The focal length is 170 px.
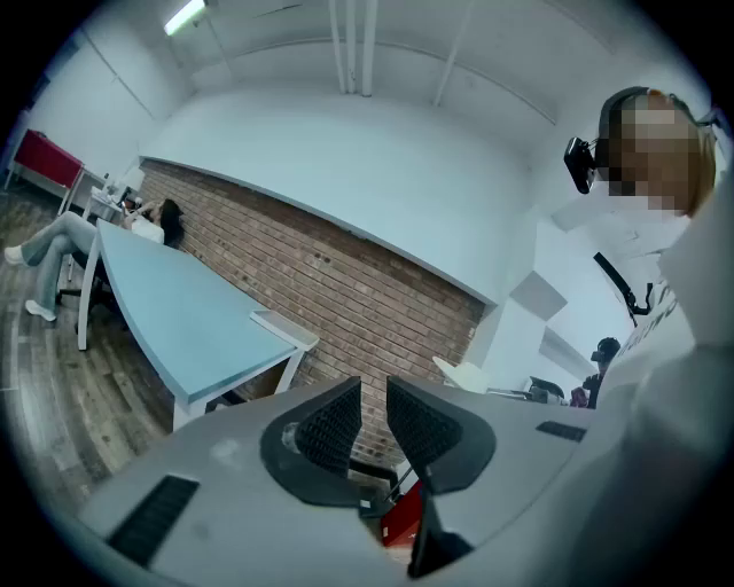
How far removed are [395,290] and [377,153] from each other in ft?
3.158

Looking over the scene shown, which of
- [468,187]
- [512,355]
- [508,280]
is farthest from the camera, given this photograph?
[468,187]

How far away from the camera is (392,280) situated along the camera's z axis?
1.054 meters

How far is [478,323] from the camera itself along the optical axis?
1.040 meters

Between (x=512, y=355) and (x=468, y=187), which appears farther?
(x=468, y=187)

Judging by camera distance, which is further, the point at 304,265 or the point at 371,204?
the point at 304,265

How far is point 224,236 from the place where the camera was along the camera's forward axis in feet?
3.438

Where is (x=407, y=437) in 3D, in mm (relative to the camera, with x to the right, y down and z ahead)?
(22, 83, 81)

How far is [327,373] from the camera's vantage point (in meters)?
0.974

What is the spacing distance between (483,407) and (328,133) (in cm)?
163.1

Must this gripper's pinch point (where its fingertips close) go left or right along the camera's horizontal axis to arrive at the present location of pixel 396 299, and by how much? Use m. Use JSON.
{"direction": "right", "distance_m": 0.155}

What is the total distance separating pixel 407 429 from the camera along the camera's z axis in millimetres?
82

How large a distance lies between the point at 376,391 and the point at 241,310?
871 millimetres

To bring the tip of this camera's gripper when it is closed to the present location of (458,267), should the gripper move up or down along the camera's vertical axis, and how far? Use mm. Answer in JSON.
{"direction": "up", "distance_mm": 200}

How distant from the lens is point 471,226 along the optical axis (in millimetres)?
966

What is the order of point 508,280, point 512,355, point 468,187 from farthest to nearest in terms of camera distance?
point 468,187
point 508,280
point 512,355

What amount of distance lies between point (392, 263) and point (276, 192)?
889 mm

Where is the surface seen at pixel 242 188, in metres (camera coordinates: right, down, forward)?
(-1.032, -0.851, 1.097)

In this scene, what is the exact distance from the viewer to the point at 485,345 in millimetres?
878

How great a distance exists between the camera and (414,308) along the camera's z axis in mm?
1039

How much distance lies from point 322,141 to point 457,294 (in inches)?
57.02

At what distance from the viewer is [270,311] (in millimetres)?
885

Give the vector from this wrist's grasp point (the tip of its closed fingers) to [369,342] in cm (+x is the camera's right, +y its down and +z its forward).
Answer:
(-0.5, 24.1, 89.7)

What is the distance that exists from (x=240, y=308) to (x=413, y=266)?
0.988m

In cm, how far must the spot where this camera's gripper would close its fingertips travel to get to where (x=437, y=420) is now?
5.3

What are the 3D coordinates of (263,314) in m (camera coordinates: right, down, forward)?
(-0.523, 0.108, 0.772)
